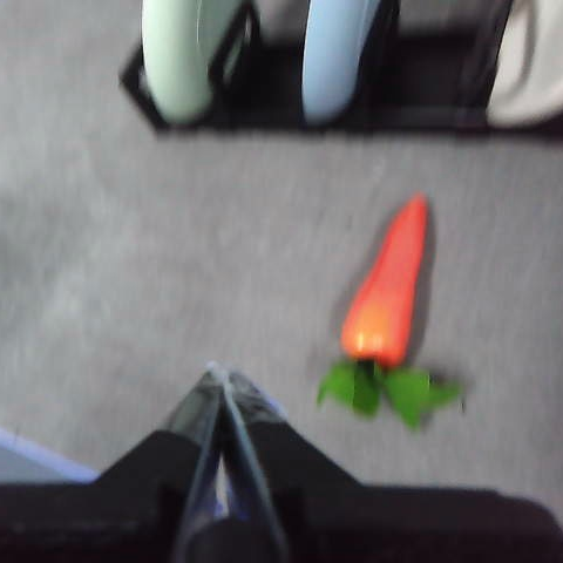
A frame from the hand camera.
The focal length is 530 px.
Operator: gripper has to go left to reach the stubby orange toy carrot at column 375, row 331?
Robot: no
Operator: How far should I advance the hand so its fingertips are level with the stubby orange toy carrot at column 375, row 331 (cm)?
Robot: Roughly 18.5 centimeters.
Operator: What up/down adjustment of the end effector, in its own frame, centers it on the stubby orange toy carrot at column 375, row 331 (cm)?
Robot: Down by 7.9 centimeters.
